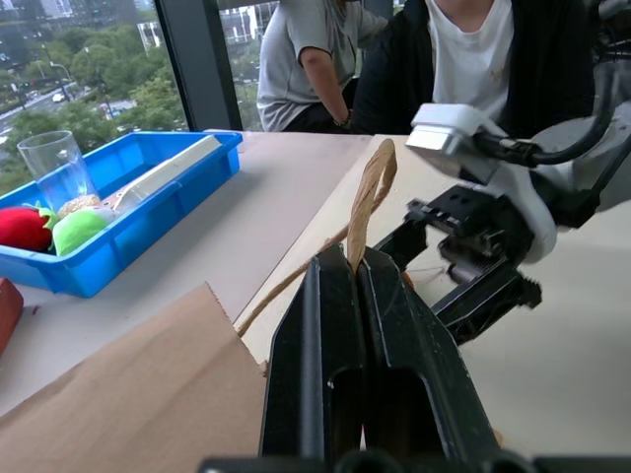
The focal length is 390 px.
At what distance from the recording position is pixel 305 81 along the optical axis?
112.0 centimetres

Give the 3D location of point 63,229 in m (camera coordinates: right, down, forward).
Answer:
(-0.277, -0.010, 0.433)

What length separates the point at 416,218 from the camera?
246mm

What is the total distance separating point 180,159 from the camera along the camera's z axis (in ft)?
1.755

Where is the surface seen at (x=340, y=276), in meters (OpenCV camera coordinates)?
(0.005, 0.007, 0.075)

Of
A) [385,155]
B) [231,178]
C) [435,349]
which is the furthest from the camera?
[231,178]

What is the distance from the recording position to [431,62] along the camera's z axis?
0.836 meters

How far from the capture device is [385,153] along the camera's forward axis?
0.098 m

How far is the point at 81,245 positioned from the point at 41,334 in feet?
0.307

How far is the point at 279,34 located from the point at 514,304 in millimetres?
1049

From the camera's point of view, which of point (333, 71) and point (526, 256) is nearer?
point (526, 256)

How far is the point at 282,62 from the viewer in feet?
3.572

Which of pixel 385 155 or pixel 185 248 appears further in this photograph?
pixel 185 248

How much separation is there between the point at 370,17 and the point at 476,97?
0.483 metres

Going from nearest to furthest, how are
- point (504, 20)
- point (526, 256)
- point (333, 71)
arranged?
point (526, 256) < point (504, 20) < point (333, 71)

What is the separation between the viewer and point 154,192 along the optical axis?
1.579ft

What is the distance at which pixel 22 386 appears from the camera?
12.80 inches

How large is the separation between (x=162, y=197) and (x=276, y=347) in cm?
45.8

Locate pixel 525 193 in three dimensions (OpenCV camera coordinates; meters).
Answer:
(0.113, -0.024, 0.210)

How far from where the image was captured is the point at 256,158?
0.700 m

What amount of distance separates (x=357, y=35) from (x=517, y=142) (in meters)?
1.063

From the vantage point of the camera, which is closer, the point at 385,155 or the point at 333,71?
the point at 385,155

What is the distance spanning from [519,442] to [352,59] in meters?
1.064
